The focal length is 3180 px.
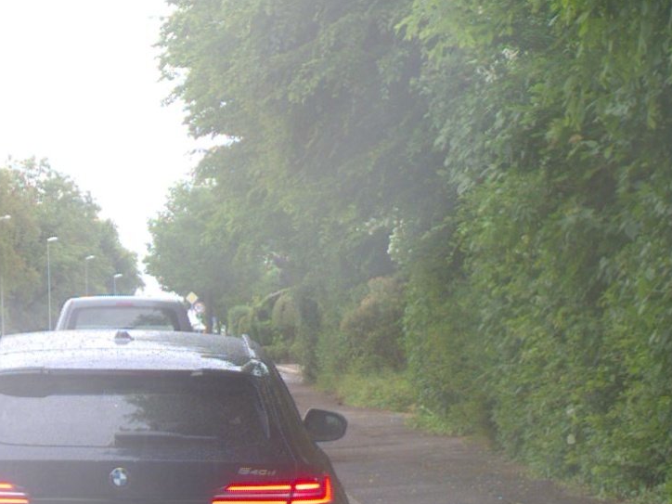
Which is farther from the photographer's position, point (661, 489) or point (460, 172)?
point (460, 172)

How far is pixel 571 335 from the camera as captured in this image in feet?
84.6

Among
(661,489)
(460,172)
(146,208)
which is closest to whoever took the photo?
(146,208)

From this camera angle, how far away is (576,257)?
24.0 m

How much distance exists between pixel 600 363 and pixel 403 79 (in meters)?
7.38

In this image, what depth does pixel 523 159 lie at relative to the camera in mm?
28129

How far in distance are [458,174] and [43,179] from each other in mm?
19983

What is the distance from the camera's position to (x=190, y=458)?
458 inches

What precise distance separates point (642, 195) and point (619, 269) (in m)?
0.57

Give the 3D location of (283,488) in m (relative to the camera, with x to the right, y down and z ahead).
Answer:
(-0.19, 0.86, 11.64)

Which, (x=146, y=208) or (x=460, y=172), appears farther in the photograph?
(x=460, y=172)

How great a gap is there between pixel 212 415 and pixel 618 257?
40.3 feet

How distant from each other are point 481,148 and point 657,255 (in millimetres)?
6626

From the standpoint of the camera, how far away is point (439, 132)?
30.5 meters

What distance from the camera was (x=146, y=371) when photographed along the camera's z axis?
459 inches

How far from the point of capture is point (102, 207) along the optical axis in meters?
11.7

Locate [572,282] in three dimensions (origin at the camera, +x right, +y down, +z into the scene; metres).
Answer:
(1.88, 0.24, 25.51)

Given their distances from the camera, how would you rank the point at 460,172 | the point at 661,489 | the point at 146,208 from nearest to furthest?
the point at 146,208 < the point at 661,489 < the point at 460,172

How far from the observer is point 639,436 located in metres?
23.5

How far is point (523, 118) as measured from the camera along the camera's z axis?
27.9 metres

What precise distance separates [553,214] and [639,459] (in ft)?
6.58

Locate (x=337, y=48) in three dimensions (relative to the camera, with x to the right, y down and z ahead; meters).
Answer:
(0.01, -1.95, 30.86)
